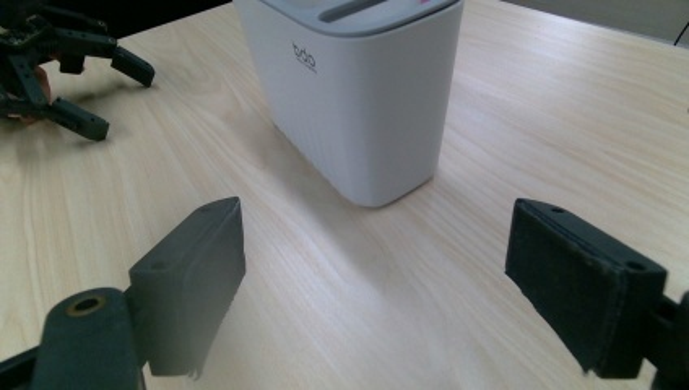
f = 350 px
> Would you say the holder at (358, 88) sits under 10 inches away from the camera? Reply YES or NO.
YES.
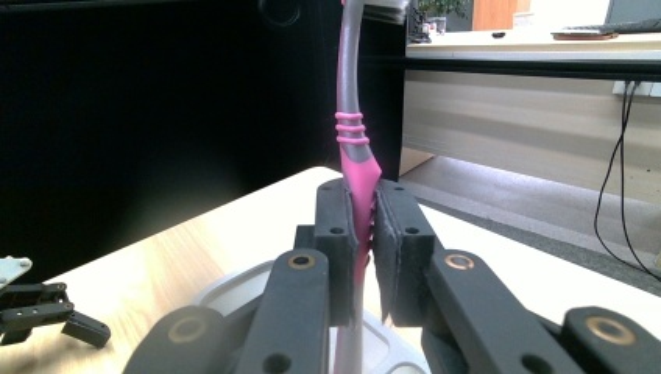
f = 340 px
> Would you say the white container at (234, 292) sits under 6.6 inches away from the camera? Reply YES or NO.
NO.
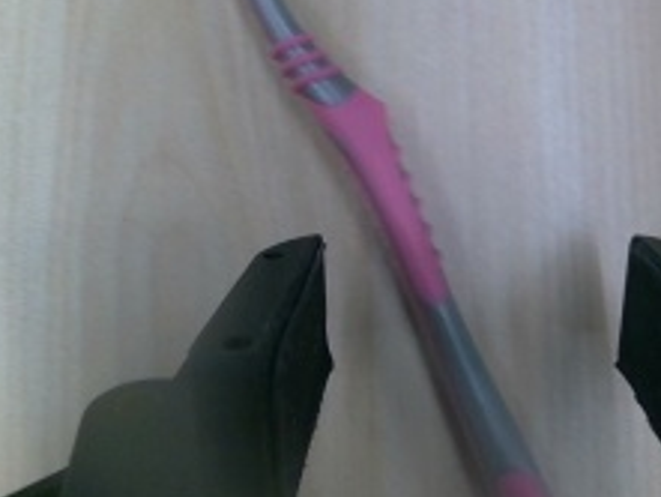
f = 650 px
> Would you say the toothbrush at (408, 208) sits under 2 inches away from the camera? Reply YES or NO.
NO.
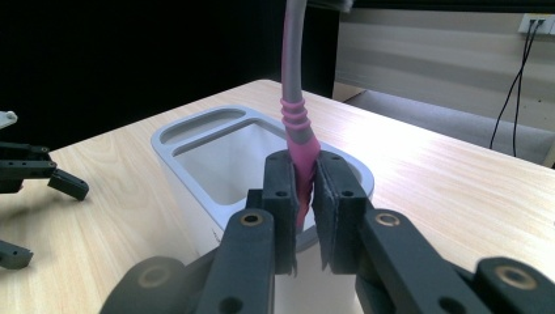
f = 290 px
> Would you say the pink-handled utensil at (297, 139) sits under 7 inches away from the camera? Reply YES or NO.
YES.
